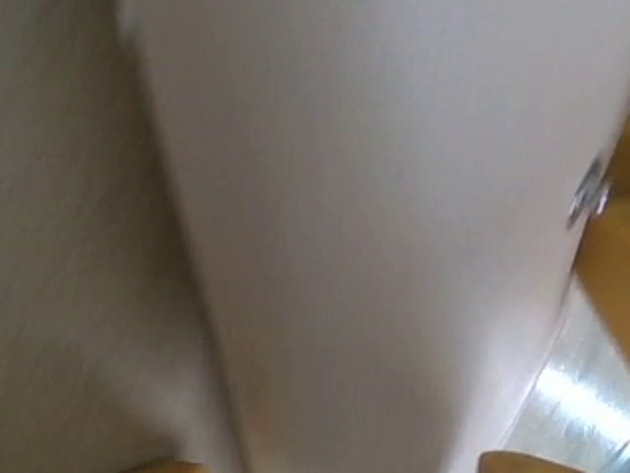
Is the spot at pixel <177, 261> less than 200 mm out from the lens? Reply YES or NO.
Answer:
YES.
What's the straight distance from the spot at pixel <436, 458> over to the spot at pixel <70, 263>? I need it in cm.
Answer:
5.2 cm.
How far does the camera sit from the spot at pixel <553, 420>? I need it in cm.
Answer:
21.2 cm.
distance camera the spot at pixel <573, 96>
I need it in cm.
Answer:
7.6 cm.
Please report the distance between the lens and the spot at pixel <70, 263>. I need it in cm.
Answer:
6.9 cm.
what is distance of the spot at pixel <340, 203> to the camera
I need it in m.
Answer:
0.065 m.
